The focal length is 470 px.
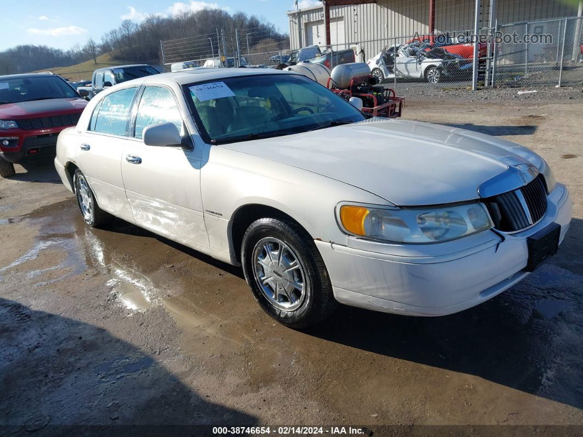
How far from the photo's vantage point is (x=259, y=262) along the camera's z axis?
320 cm

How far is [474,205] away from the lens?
258 cm

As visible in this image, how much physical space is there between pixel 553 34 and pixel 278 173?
21.9 metres

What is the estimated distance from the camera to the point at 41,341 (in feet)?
10.8

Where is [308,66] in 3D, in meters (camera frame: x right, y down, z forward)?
(0.36, -3.17, 9.86)

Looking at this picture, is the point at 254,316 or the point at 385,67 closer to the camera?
the point at 254,316

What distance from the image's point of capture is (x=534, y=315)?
10.2 ft

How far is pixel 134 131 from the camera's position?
4168mm

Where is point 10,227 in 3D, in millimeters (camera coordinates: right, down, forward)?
(-3547, 118, 5965)

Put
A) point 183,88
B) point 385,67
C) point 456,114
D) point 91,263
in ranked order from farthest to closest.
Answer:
point 385,67
point 456,114
point 91,263
point 183,88

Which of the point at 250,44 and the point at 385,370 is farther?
the point at 250,44

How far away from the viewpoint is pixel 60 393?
9.02ft

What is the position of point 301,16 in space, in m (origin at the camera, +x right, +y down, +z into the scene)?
(0.73, -15.32, 35.81)

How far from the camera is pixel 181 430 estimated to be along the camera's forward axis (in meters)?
2.40

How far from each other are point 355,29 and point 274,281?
32759 mm

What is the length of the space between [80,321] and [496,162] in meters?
3.11

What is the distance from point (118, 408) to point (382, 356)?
154cm

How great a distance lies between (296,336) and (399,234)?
1104 mm

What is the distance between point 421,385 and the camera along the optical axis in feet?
8.46

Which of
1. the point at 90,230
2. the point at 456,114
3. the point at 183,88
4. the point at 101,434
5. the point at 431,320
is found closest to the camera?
the point at 101,434

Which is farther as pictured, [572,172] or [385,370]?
[572,172]

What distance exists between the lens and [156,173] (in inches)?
150

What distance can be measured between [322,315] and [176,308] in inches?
50.4
